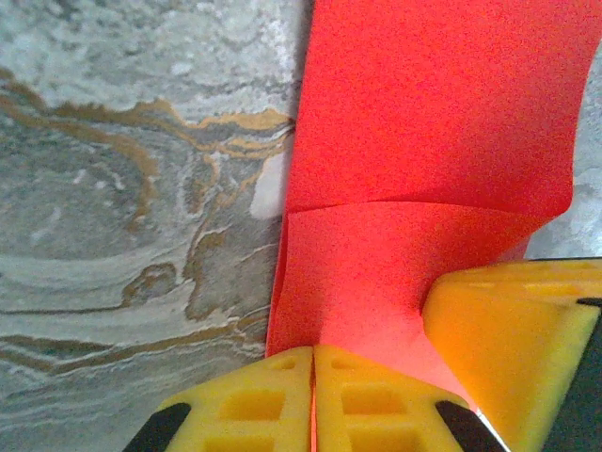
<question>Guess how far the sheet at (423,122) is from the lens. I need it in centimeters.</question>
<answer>8.3 cm</answer>
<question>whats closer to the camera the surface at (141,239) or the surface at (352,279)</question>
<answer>the surface at (141,239)</answer>
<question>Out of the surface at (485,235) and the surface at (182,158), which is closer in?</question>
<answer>the surface at (182,158)</answer>
